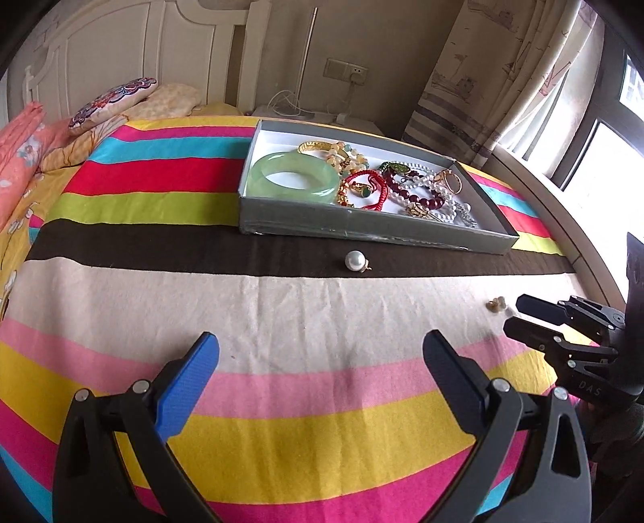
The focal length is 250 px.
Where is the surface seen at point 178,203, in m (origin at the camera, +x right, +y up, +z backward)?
(-0.118, 0.051, -0.177)

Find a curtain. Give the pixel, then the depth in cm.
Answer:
[483, 81], 49.8 cm

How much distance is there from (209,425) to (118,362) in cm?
6.1

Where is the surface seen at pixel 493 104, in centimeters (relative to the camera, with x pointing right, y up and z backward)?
(51.8, 48.0, -48.8)

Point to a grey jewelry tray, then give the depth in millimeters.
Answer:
(362, 231), 180 millimeters

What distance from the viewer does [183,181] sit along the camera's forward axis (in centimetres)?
19.7

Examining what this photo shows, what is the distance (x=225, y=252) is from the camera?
156 millimetres

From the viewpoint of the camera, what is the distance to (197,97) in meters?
0.713

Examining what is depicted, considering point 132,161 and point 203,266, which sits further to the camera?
point 132,161

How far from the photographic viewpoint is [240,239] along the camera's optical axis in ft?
0.542

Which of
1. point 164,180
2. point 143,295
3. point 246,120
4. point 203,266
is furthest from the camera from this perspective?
point 246,120

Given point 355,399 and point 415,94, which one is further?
point 415,94

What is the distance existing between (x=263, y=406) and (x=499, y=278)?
239 mm

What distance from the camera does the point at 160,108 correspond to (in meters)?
0.543

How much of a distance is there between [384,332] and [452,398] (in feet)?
0.227

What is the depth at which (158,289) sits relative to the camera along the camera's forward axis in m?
0.127

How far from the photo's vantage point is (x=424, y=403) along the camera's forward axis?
11.6 centimetres

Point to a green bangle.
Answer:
(296,177)

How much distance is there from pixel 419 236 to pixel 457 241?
4.6 cm

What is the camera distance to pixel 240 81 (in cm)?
72.3
